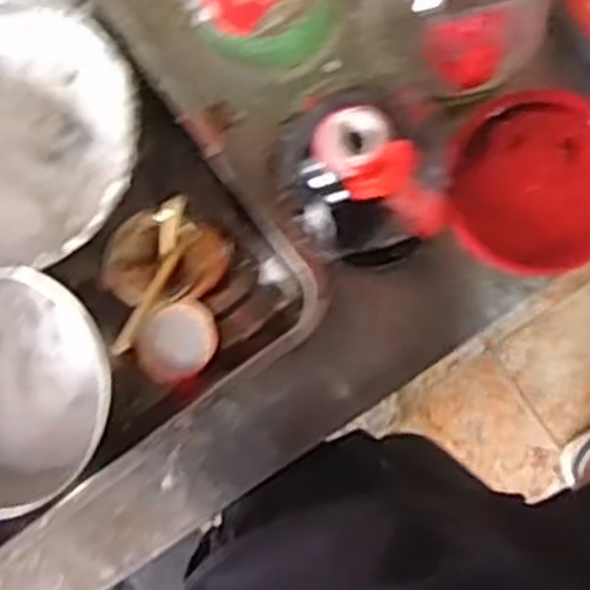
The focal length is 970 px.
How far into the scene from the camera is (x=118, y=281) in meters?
0.661

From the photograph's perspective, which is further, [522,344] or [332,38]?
[522,344]

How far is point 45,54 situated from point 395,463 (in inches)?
16.00

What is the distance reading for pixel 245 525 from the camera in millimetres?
692

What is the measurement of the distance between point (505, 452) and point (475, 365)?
5.42 inches

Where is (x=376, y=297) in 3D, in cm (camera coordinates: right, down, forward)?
(6.4, 0.2, 77.6)

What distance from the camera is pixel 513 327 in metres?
1.495

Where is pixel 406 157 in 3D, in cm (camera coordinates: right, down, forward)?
(5.2, -6.4, 45.5)

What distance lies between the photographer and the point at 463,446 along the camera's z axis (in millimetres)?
1496

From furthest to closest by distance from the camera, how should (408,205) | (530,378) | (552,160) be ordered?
(530,378)
(552,160)
(408,205)

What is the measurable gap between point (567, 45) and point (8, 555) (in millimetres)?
568

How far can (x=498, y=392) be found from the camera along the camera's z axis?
149.3 cm

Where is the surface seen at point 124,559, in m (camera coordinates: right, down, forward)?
(-0.138, 0.212, 0.785)

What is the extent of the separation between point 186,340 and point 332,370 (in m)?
0.119

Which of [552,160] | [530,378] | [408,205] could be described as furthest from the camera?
[530,378]

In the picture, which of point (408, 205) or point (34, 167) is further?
point (34, 167)

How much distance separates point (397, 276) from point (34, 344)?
29.3 centimetres

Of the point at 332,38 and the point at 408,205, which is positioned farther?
the point at 332,38

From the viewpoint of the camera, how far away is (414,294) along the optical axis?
0.778m

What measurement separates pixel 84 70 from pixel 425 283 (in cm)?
31.8

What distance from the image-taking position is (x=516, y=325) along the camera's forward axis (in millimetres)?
1495

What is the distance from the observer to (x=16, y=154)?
75.4cm

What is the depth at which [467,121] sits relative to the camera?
0.738 meters
